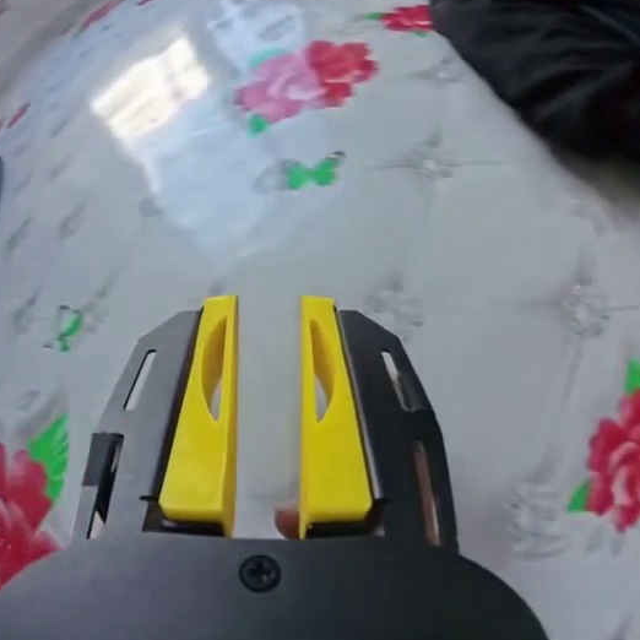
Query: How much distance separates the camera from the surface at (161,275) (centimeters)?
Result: 28.3 cm
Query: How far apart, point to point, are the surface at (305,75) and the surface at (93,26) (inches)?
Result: 40.3 in
